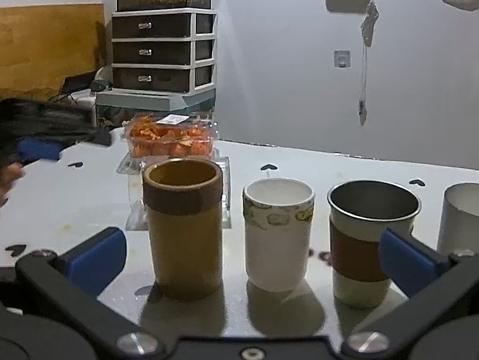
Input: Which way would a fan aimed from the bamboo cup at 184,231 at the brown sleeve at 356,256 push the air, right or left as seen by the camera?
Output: right
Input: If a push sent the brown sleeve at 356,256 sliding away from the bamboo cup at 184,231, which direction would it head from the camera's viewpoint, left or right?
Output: right
